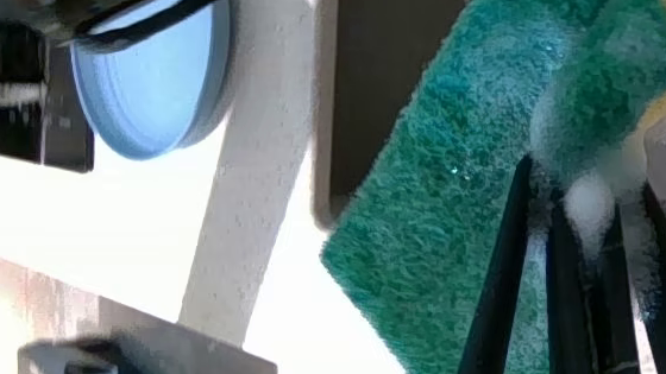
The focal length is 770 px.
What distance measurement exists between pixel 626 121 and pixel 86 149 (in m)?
0.662

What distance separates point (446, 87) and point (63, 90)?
65.4 centimetres

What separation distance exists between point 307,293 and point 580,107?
0.413 metres

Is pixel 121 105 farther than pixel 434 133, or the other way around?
pixel 121 105

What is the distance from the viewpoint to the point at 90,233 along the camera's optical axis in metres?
0.721

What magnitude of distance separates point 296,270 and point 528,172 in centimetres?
40.7

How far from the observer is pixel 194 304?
609mm

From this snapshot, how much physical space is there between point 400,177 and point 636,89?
4.8cm

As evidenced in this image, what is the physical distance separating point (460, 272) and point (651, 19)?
2.18 inches

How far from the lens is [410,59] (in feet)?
1.736

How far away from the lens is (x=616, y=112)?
0.353 ft

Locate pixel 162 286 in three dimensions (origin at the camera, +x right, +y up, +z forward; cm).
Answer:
(-12.7, -7.8, 64.0)

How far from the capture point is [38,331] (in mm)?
2854

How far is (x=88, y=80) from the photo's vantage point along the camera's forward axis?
0.669m

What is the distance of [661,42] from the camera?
0.342 feet

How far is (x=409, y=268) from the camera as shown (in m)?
0.143

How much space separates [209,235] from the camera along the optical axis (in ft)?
1.935

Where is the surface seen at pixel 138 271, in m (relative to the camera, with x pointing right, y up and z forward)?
(-0.150, -0.068, 0.666)

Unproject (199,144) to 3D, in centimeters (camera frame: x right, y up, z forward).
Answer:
(-9.2, 3.1, 59.7)

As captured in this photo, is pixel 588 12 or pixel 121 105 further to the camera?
pixel 121 105
